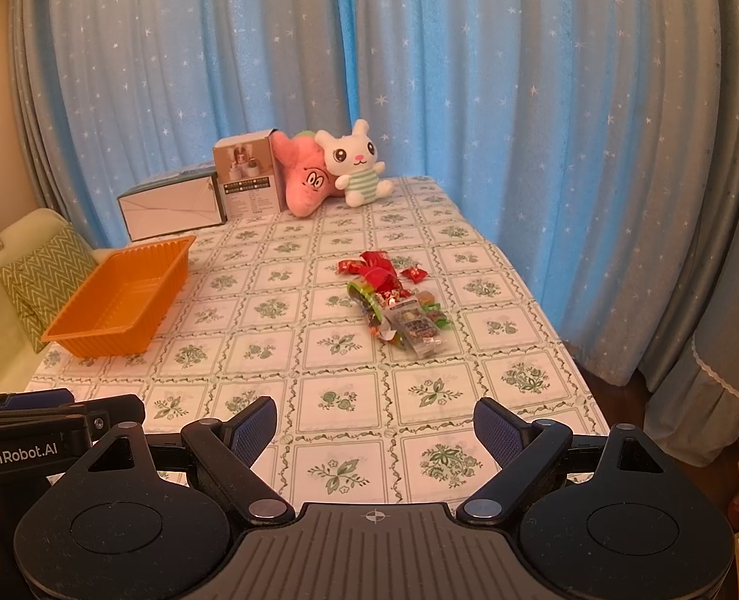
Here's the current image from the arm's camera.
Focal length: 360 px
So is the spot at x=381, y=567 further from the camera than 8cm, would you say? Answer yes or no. No.
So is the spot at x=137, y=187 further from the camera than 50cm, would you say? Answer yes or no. Yes.
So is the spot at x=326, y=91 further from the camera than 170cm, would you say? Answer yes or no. No.
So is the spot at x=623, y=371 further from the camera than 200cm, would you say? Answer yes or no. No.
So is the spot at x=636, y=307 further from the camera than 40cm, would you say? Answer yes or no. Yes.
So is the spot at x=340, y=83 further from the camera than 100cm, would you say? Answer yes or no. No.
